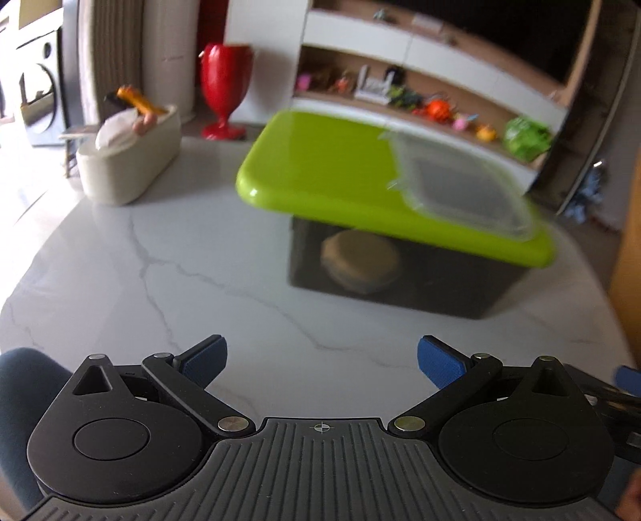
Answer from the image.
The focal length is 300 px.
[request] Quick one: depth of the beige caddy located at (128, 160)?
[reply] Somewhere near 0.379 metres.
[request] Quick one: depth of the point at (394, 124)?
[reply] Somewhere near 1.596 metres.
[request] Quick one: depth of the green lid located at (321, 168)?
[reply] Somewhere near 0.289 metres.
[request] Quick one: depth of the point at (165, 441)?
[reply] Somewhere near 0.051 metres.
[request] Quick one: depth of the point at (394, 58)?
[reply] Somewhere near 1.317 metres.
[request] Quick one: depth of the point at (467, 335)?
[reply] Somewhere near 0.361 metres.
